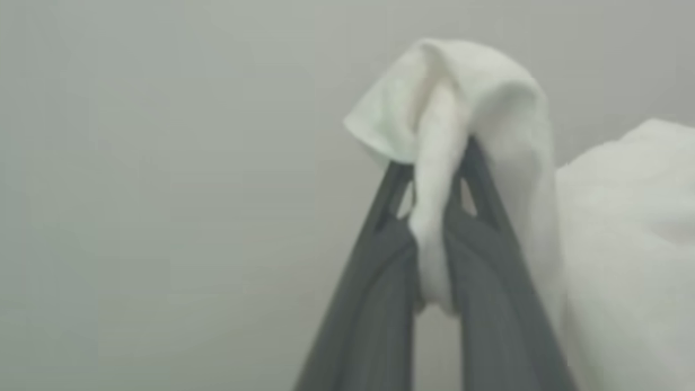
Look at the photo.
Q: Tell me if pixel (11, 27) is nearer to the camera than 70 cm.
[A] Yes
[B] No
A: [A]
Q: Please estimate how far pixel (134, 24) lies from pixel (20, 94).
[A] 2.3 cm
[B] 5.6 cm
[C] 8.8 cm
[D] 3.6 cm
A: [C]
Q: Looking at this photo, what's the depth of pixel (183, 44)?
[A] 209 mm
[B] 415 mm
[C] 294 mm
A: [B]
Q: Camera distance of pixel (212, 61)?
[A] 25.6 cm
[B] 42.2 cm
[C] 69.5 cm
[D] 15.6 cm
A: [B]
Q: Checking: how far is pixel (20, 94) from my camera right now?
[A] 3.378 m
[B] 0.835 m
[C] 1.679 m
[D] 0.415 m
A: [D]
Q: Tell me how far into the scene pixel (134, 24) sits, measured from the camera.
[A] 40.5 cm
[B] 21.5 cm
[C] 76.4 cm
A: [A]
